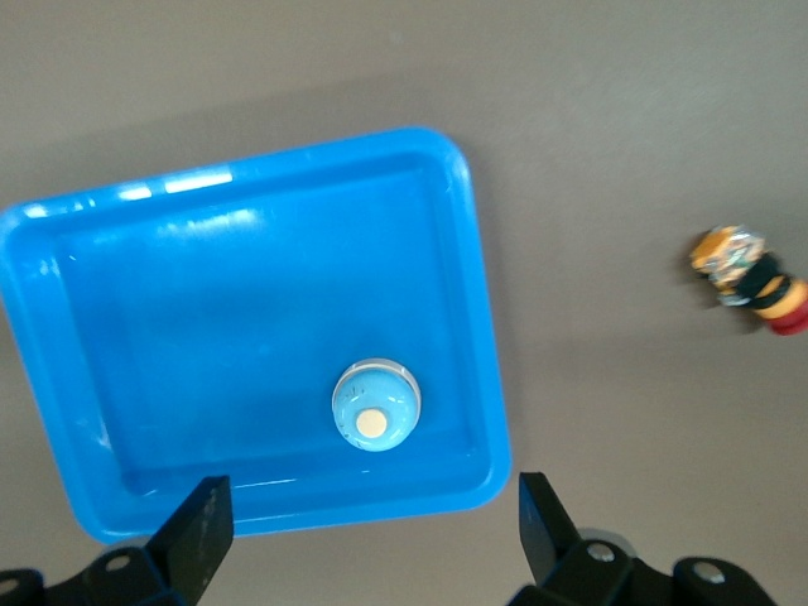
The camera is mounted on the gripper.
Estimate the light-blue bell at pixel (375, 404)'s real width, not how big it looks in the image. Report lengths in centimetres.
~6.2 cm.

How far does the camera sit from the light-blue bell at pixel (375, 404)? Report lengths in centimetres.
~32.5 cm.

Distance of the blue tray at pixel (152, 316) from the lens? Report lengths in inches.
~14.2 in.

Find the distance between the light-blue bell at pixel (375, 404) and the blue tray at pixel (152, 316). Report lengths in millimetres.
~182 mm.

